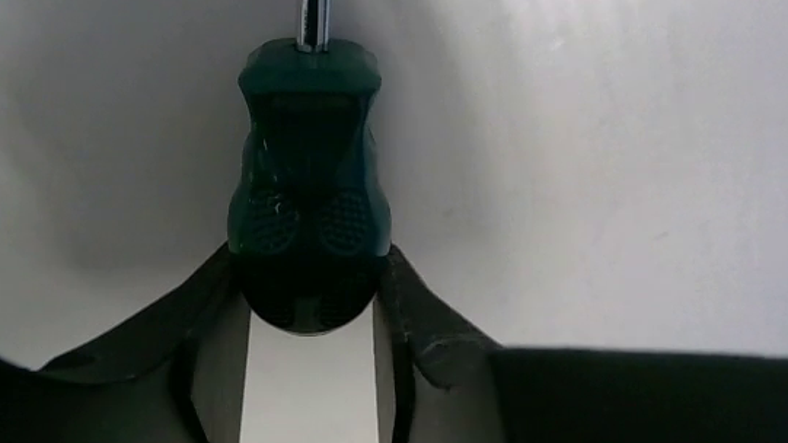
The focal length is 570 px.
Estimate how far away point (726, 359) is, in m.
0.034
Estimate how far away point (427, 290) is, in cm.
10.6
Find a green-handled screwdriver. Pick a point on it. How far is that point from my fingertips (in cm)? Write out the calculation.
Where the fingertips would meet: pixel (313, 255), depth ≈ 14.9 cm
Green-handled screwdriver: pixel (308, 213), depth ≈ 11.2 cm
Forward = object depth - fingertip depth = 11.2 - 14.9 = -3.7 cm
Right of the fingertips ≈ 0.0 cm
Down from the fingertips ≈ -1.2 cm
Straight-line distance = √(forward² + right² + down²) = √((-3.7)² + 0.0² + (-1.2)²) = 3.9 cm
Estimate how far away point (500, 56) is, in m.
0.119
